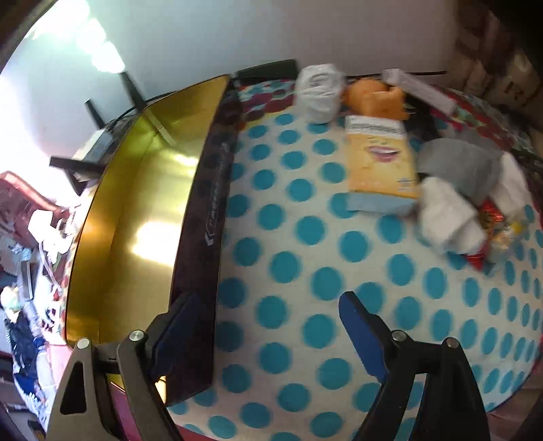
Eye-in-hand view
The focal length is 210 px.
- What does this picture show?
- A gripper's dark jaws reach over a table with a blue-dotted white cloth, where a gold-lined container stands on the left and a group of small items lies towards the back.
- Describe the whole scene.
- A table is covered with a white cloth with blue dots, and a dark container with a shiny gold interior stands on the left between the gripper's jaws. Towards the back and right are a yellow and white box, a small orange object, a white rounded item and some crumpled grey and white things. The edges of the view are curved and cluttered, with a pale surface behind the table.
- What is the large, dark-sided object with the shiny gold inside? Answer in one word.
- Box
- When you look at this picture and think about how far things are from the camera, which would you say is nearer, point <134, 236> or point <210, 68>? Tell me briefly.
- Comparing how far point <134, 236> and point <210, 68> are from the camera, the nearer is point <134, 236>.
